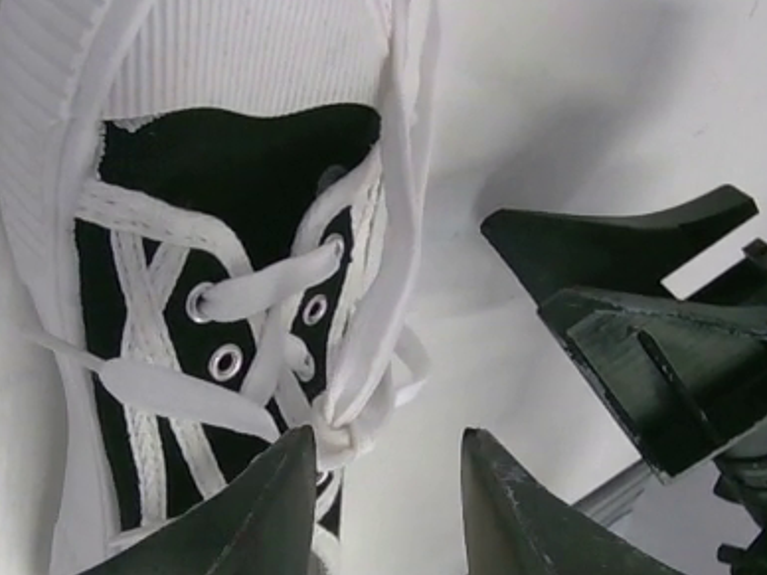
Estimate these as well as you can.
Operator: Is the strip of image to the left of the black tongue wider than the strip to its right?
Robot: no
Operator: Suppose you stand behind the camera facing the same way. Which shoulder, right or left, is the black tongue farther from?
Robot: right
